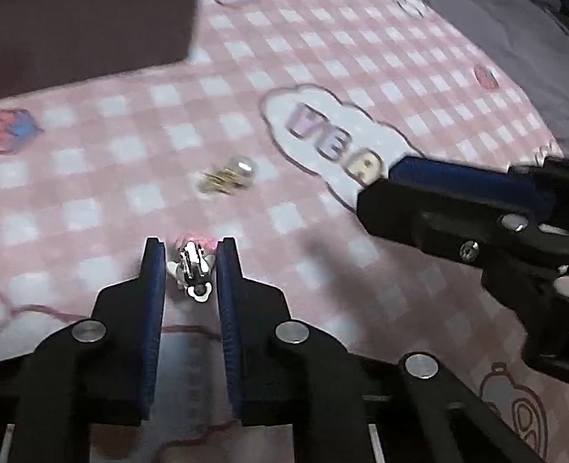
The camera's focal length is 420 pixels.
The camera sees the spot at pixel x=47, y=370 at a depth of 0.064 m.
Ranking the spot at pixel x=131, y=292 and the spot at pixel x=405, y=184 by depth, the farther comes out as the spot at pixel x=405, y=184.
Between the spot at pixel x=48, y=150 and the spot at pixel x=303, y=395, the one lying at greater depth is the spot at pixel x=48, y=150.
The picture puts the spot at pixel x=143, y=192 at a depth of 0.149 m.
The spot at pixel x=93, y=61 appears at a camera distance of 0.157 m.
